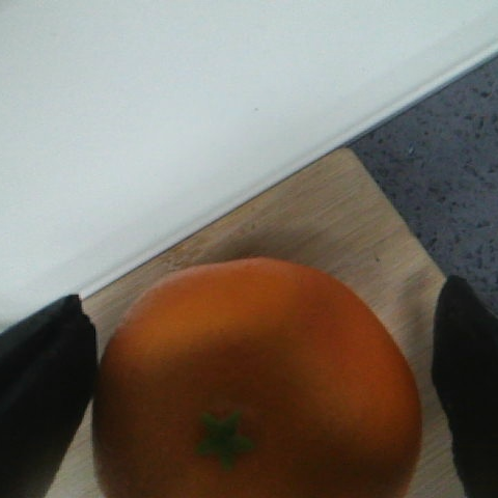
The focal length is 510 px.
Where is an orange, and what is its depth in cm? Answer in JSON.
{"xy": [253, 381], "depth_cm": 9.4}
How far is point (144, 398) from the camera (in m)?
0.095
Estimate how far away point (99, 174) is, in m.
0.191
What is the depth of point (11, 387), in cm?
7.5
